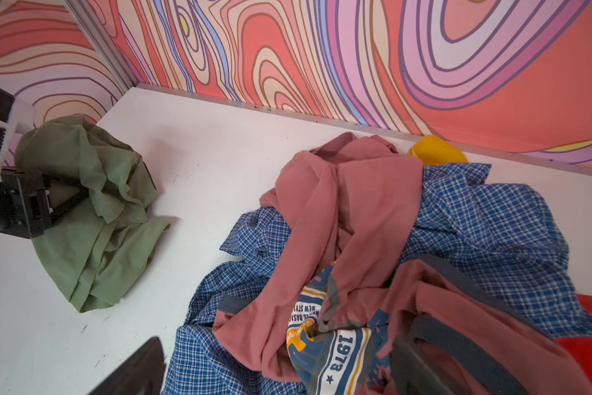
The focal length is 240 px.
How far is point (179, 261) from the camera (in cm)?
37.7
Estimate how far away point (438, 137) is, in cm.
38.9
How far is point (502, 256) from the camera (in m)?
0.21
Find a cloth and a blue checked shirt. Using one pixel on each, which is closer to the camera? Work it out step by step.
Cloth: pixel (345, 194), depth ≈ 25.9 cm
Blue checked shirt: pixel (487, 227), depth ≈ 21.2 cm
Depths: 21.2 < 25.9
Answer: blue checked shirt
